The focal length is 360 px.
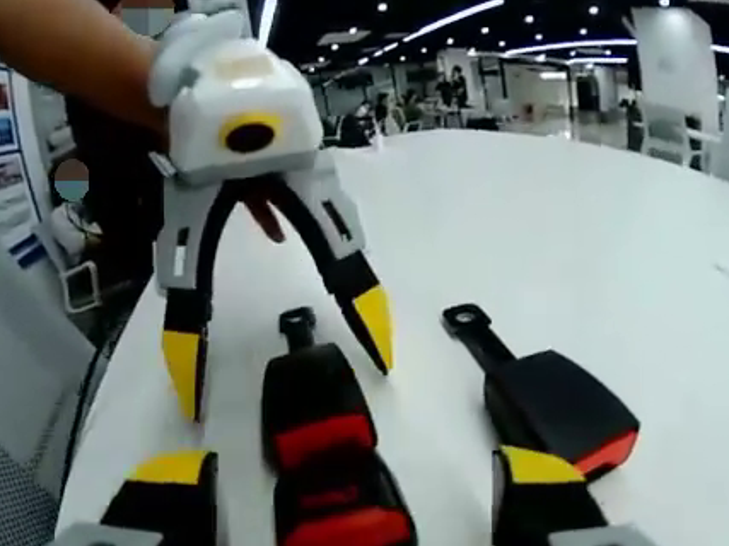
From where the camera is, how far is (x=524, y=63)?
4807mm

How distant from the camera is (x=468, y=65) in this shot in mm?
5076

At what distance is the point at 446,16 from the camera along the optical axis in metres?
4.59

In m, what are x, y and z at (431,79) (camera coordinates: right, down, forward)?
(1.165, -3.288, 5.410)

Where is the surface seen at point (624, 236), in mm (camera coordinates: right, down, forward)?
(297, -46, 332)

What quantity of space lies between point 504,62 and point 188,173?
6.34 m

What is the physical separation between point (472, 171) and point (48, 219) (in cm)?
207.4

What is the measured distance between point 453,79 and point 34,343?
612.3cm

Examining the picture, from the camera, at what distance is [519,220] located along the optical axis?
1.329ft

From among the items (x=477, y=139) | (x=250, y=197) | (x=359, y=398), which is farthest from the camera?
(x=477, y=139)

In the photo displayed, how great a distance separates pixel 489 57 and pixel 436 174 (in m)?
5.78

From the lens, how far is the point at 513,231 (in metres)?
0.38

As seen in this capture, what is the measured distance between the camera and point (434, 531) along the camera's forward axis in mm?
116

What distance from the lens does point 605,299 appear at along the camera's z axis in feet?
0.78

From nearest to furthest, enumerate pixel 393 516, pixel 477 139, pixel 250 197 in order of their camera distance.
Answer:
1. pixel 393 516
2. pixel 250 197
3. pixel 477 139

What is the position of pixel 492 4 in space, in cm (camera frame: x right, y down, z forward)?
(201.9, -412.3, 410.6)

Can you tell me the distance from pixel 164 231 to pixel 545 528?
20.8 centimetres

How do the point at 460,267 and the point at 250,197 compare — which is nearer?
the point at 250,197

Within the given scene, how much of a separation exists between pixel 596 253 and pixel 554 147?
741 millimetres

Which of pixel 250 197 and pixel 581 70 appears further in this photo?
pixel 581 70

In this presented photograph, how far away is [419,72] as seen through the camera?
17.747ft

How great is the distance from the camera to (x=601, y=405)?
0.12 m

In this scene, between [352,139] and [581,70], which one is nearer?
[352,139]
